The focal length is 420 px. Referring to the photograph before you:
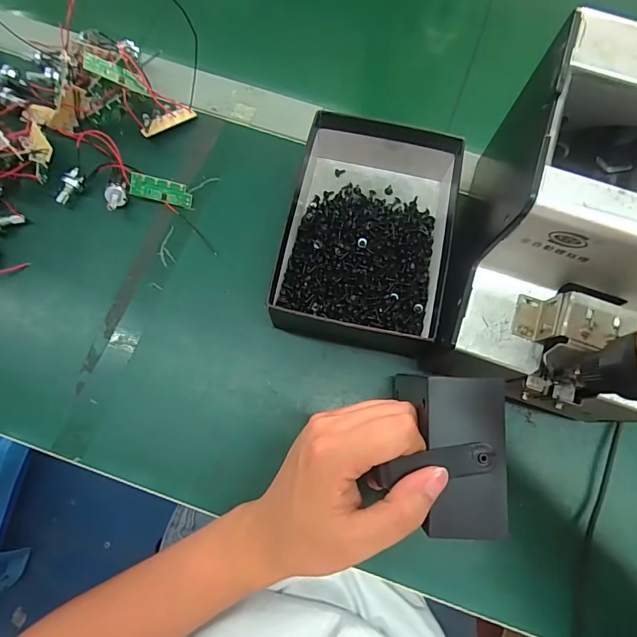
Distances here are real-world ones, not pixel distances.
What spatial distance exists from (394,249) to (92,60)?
0.269 m

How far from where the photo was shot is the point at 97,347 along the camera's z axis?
31.4 centimetres

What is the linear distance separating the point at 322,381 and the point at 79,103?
29.2 cm

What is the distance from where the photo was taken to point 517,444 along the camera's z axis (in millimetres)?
305

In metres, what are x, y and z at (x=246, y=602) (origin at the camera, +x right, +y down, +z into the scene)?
(-0.062, 0.244, 0.362)

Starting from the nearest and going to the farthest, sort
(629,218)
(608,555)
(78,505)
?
(629,218) → (608,555) → (78,505)

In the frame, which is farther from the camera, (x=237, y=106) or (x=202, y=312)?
(x=237, y=106)

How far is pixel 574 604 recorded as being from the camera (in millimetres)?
272

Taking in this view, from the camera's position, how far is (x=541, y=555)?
0.928ft

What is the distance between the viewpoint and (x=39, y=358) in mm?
310

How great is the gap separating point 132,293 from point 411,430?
235 millimetres

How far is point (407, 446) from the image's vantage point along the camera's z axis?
0.204 meters

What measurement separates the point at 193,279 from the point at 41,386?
13.3cm

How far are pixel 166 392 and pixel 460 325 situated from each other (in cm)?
21.0

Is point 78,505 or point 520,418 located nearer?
point 520,418

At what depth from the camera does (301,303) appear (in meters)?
0.298

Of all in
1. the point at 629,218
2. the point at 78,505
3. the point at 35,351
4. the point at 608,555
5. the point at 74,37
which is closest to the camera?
the point at 629,218

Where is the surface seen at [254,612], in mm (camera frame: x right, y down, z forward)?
(-54, 250, 359)

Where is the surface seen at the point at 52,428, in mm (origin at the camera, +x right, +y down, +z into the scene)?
(-187, 77, 296)

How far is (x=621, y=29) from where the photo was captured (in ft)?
0.696

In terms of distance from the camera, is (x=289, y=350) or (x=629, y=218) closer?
(x=629, y=218)

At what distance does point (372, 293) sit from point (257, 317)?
0.088m

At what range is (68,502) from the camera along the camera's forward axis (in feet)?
3.345
